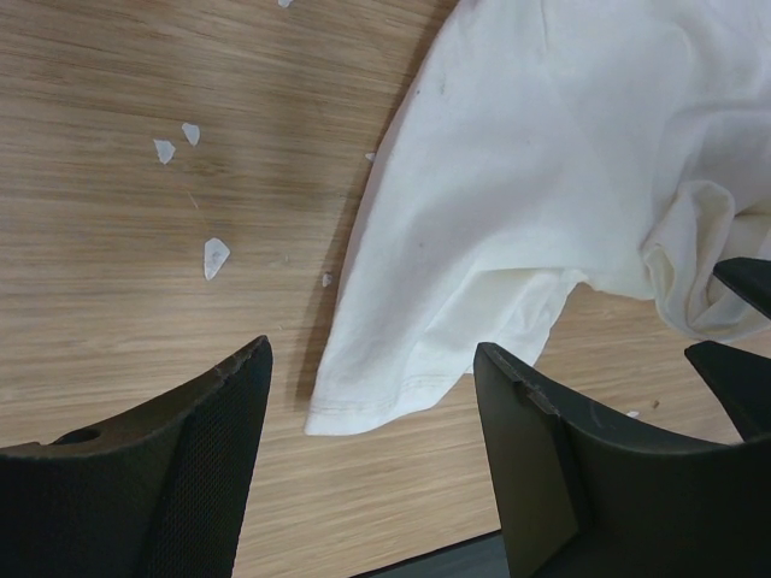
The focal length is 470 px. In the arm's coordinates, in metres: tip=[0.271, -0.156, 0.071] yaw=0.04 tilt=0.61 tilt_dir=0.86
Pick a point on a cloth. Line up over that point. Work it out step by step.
Cloth: at (574, 141)
Where the gripper would land: (314, 279)
Gap right in the image ~ 0.111 m
Gap up in the image ~ 0.053 m
Image right, in the arm's axes = (cos(yaw), sin(yaw)) = (cos(0.04), sin(0.04)) = (0.999, 0.040)
Image up, in the arm's axes = (-sin(yaw), cos(yaw)) = (-0.040, 0.999)
Move = gap right * image right + gap up * image up = 0.111 * (0.999, 0.040) + 0.053 * (-0.040, 0.999) = (0.109, 0.057) m
New position = tip + move = (0.271, -0.156) + (0.109, 0.057) = (0.380, -0.099) m
Distance to move = sqrt(0.109**2 + 0.057**2) = 0.123 m
Already lined up (within 0.02 m)? 0.123 >= 0.02, so no
